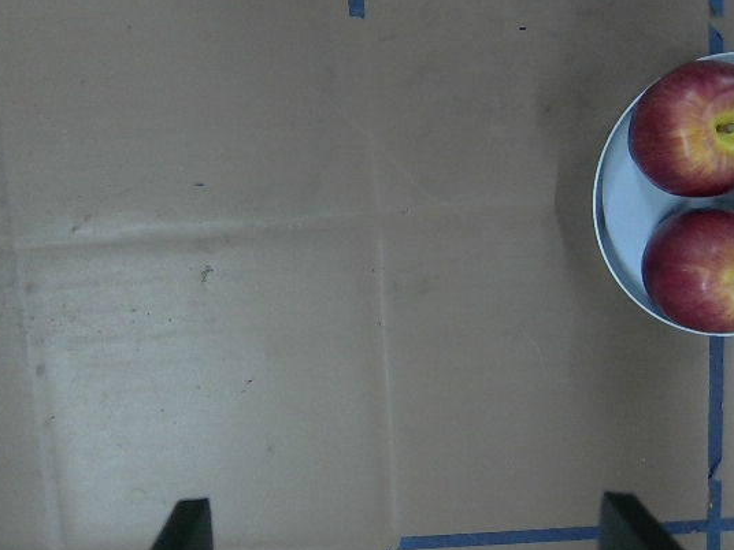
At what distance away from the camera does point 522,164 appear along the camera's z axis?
437 mm

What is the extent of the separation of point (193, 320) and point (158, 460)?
0.353ft

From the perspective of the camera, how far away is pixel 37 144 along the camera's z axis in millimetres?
430

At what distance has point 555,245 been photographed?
0.444m

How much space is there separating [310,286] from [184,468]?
0.536ft

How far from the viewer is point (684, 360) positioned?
17.95 inches

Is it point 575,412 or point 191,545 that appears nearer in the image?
point 191,545

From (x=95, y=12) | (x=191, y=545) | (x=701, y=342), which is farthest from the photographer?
(x=701, y=342)

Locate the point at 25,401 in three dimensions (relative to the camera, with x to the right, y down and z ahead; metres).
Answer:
(-0.246, 0.091, 0.451)

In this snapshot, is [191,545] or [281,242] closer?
[191,545]

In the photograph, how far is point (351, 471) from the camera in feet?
1.516

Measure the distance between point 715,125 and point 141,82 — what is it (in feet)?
1.173

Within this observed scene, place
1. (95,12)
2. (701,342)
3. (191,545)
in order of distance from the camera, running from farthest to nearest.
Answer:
(701,342), (95,12), (191,545)

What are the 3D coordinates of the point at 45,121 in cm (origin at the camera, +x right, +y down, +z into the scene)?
(-21.8, -10.5, 42.9)

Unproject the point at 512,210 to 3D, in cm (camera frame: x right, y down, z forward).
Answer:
(10.0, -4.5, 44.1)

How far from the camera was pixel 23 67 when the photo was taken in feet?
1.391

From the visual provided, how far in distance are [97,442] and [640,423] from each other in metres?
0.393

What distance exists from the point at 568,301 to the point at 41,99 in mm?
388

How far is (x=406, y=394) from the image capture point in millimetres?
456

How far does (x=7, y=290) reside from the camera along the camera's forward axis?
44.2cm

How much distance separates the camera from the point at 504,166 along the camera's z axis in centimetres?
43.7

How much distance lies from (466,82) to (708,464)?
0.326 meters

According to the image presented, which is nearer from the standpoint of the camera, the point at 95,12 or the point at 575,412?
the point at 95,12
